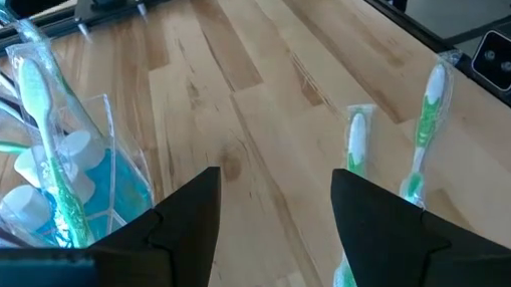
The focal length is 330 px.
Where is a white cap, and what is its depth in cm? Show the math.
Position in the image: (24, 207)
Edge pixels: (9, 192), (42, 225)
Size in pixels = √((42 - 9)² + (225 - 192)²) = 47 px
Physical size ≈ 2.9 cm
Depth = focal length · physical size / size in pixels = 330 · 2.9 / 47 = 20.4 cm
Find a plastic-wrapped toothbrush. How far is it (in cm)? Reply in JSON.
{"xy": [437, 98], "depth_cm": 29.6}
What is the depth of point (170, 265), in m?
0.058
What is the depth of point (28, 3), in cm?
21.8
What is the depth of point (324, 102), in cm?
33.1
